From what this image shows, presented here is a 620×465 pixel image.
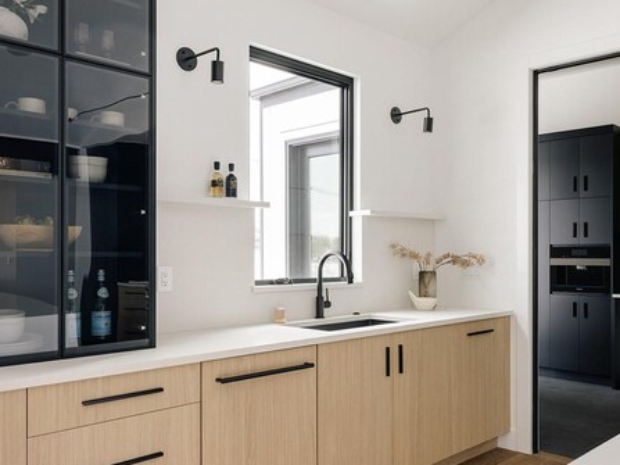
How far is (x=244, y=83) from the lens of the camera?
3.08 m

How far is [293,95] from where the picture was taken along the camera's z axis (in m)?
3.48

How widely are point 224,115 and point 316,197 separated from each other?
840 millimetres

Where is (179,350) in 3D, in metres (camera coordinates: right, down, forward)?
(-0.48, 0.44, 2.22)

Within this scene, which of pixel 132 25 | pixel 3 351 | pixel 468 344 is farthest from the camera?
pixel 468 344

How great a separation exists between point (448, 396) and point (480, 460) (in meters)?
0.62

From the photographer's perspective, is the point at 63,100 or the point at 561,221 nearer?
the point at 63,100

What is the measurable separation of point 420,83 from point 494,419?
2277 millimetres

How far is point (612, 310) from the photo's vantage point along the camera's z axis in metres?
4.01

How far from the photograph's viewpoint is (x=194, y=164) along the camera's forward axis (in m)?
2.86

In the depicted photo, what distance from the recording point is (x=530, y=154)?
144 inches

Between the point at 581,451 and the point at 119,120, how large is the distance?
3142 mm

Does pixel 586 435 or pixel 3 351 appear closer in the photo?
pixel 3 351

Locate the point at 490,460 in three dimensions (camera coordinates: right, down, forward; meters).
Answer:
(1.09, 1.38, 3.51)

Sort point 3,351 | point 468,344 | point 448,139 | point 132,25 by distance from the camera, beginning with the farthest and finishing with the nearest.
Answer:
point 448,139, point 468,344, point 132,25, point 3,351

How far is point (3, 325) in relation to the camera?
198cm

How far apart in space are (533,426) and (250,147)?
2426mm

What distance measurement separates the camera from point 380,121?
383 cm

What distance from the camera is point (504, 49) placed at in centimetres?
381

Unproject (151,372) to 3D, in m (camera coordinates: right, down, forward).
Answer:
(-0.53, 0.47, 2.03)

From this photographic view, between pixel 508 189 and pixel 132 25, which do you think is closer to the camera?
pixel 132 25

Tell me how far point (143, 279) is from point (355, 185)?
5.63 feet

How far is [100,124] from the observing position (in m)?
2.24
